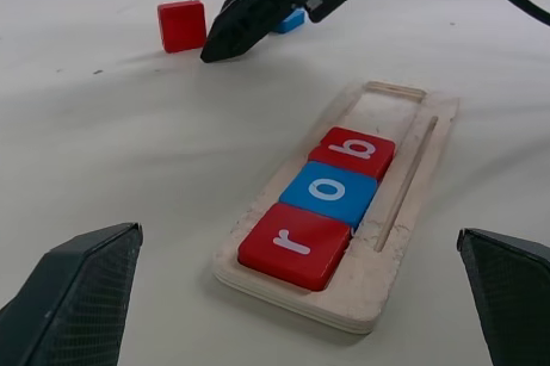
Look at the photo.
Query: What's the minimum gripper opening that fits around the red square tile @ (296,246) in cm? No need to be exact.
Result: A gripper closing on the red square tile @ (296,246) needs an opening of about 4 cm.
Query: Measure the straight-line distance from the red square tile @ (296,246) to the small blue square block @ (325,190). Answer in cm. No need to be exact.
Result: Measured in 3D, the distance from the red square tile @ (296,246) to the small blue square block @ (325,190) is 4 cm.
